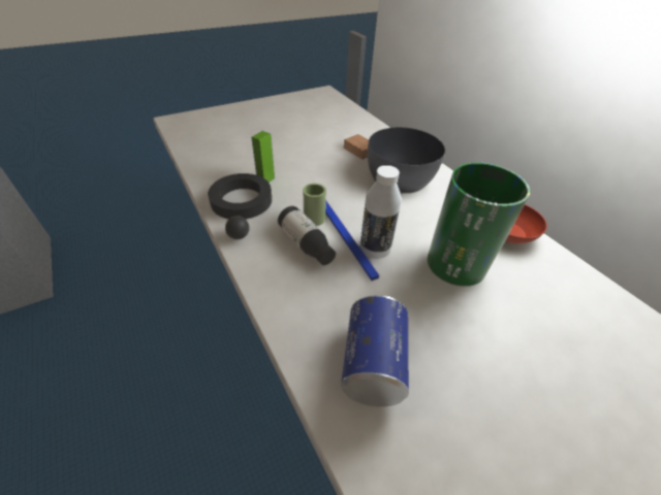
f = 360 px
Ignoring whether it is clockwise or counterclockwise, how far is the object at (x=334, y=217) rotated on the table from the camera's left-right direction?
66°
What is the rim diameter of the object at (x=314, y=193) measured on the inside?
3 cm
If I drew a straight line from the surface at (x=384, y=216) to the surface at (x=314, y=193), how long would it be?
16 cm
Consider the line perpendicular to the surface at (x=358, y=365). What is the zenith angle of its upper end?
34°
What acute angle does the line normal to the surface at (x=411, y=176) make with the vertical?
83°
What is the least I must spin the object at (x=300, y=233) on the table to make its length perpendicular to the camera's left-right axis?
38°
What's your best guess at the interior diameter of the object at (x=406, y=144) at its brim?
15 cm
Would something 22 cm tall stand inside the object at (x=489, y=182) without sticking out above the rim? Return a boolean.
false
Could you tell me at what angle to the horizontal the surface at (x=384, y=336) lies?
7°
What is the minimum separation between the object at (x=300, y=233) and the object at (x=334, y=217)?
4 cm
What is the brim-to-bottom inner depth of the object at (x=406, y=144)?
7 cm
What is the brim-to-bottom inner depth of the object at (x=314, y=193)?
6 cm
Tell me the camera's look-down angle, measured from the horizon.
44°
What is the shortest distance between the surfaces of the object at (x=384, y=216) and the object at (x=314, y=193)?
8 cm
